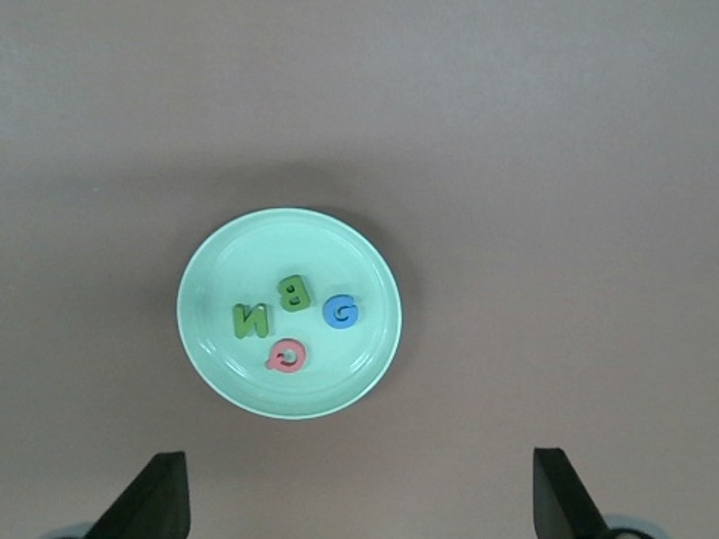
- Please tell me the depth of the spot at (x=12, y=181) as seen from the camera.
A: 52.9 cm
B: 31.6 cm
C: 18.8 cm
D: 88.7 cm
- A
- Less than 95 cm between the lens and the green plate @ (x=215, y=343)?
A: Yes
B: No
- A
- Distance of the spot at (x=364, y=316) from the lens?
A: 26.7 cm
B: 18.7 cm
C: 54.2 cm
D: 38.0 cm
- C
- The spot at (x=331, y=260) — depth?
A: 53.1 cm
B: 103.8 cm
- A
- depth of the spot at (x=339, y=337)
A: 28.6 cm
B: 55.0 cm
C: 7.7 cm
D: 14.8 cm
- B
- Measure how far the spot at (x=633, y=476) and the green plate @ (x=215, y=343) are from each other.
A: 43.5 cm
B: 87.2 cm
C: 21.7 cm
- A
